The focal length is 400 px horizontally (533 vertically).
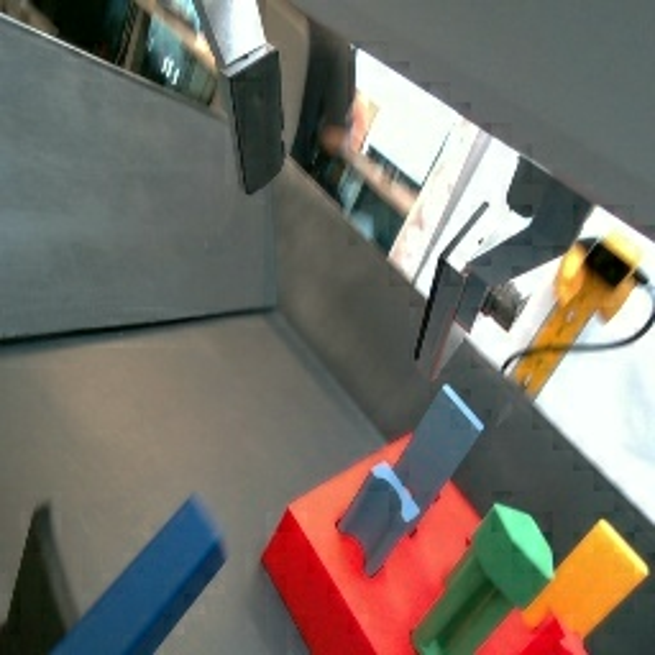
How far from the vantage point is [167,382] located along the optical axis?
1.291ft

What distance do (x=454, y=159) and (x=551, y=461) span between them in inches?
12.47

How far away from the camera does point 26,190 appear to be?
0.337m

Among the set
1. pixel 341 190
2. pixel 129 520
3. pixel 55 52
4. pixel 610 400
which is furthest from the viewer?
pixel 341 190

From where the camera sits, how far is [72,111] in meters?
0.379

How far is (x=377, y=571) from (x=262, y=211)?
0.438 metres

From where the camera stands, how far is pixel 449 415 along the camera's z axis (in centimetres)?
33.3

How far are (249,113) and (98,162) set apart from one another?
32.4cm

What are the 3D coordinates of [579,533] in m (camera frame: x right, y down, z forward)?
(0.298, 0.178, 0.454)

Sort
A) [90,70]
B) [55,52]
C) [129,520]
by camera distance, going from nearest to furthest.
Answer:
1. [129,520]
2. [55,52]
3. [90,70]

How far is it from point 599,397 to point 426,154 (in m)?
1.747

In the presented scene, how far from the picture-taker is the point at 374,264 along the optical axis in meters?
0.569

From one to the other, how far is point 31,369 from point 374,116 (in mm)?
1859

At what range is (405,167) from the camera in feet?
7.052

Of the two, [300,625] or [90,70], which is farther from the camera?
[90,70]

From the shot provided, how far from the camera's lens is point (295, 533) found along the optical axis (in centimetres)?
29.9

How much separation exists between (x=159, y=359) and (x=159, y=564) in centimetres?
27.2

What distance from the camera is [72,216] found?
0.368 metres

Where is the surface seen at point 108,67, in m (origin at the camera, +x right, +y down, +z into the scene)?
(-0.223, -0.206, 0.417)

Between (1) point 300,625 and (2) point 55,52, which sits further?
(2) point 55,52

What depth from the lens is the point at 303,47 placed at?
1.375 metres

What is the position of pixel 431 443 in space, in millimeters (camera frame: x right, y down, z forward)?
(95, 75, 342)

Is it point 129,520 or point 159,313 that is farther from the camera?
point 159,313
